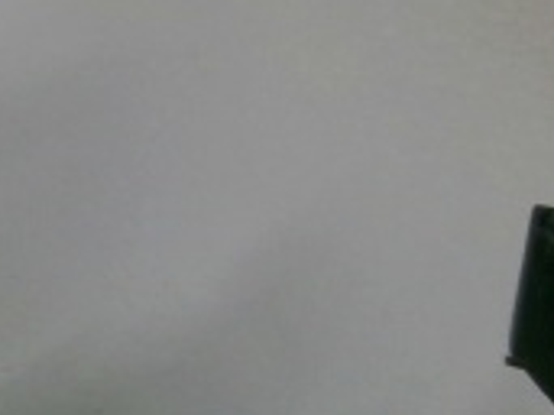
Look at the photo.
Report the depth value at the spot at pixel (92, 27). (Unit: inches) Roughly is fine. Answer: 7
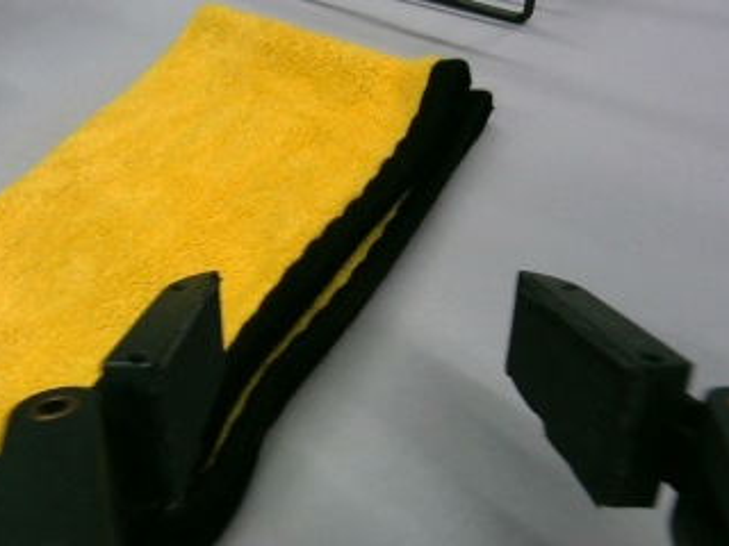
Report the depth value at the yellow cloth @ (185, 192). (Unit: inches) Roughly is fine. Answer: 7
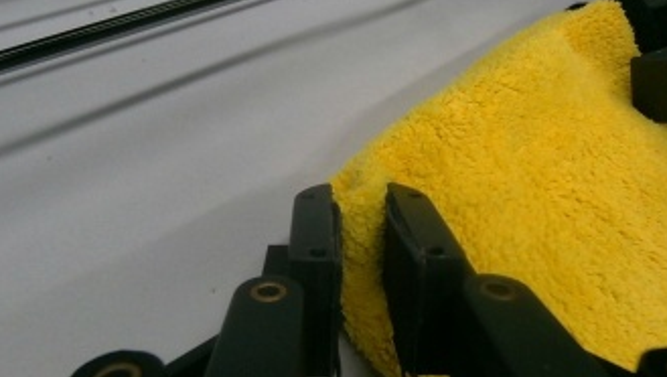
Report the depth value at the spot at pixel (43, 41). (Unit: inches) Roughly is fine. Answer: 5
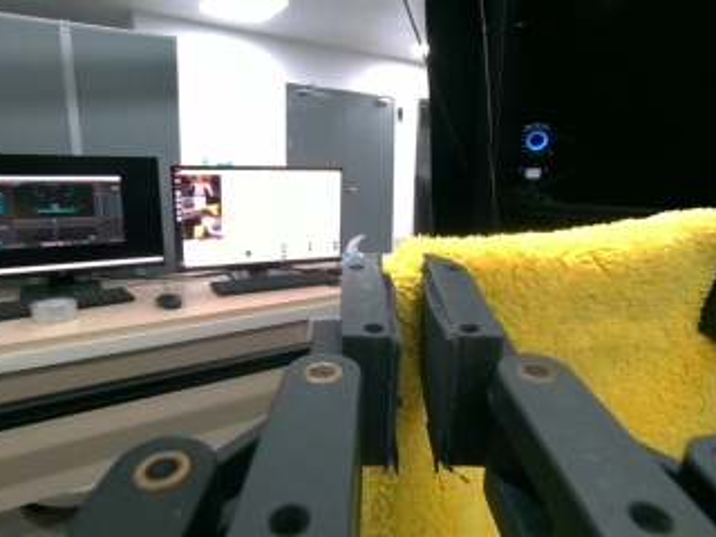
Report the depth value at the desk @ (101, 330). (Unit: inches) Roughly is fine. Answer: 47
